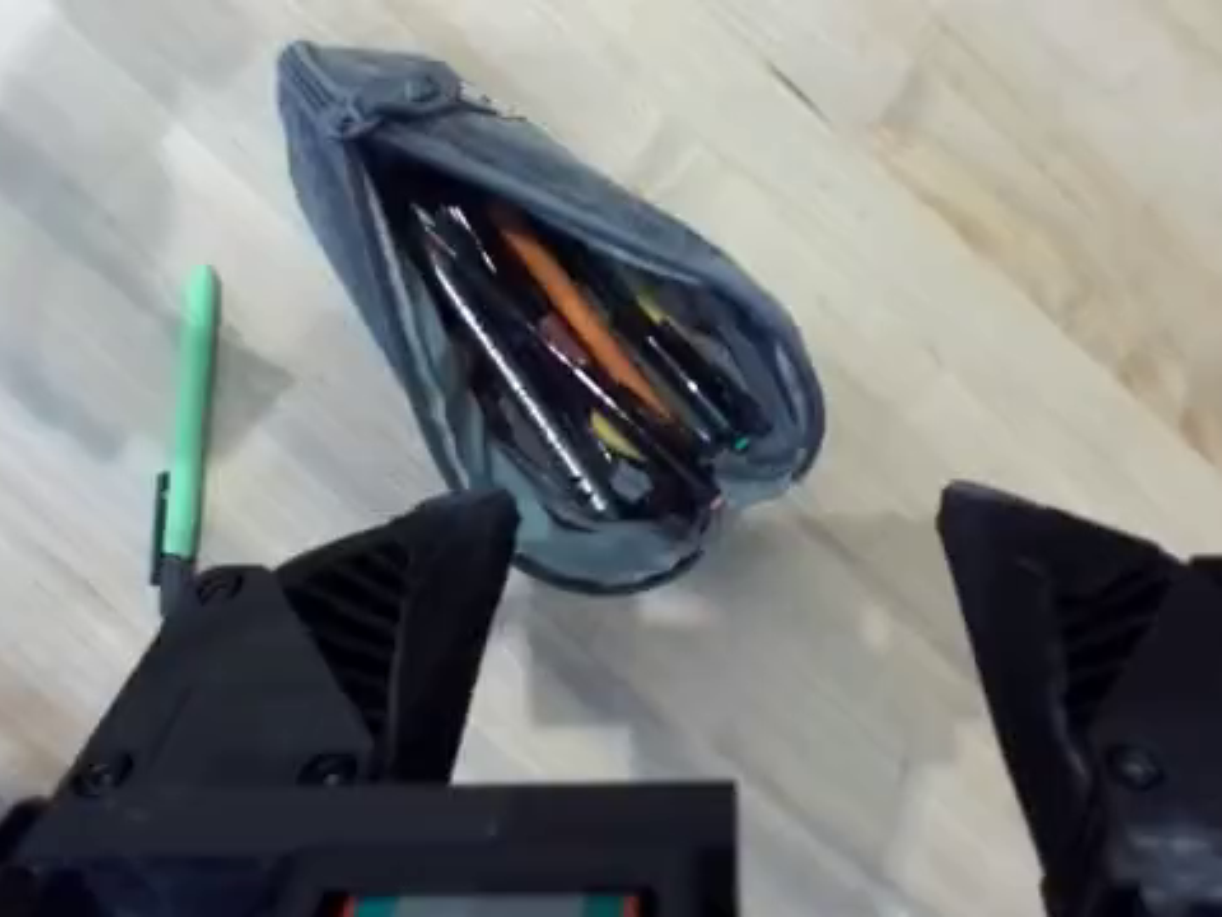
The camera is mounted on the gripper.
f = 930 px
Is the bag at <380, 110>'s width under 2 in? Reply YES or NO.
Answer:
NO.
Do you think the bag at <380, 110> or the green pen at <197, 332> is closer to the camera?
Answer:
bag
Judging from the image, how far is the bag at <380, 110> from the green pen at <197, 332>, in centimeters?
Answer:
14.3
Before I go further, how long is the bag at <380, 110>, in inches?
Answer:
8.4
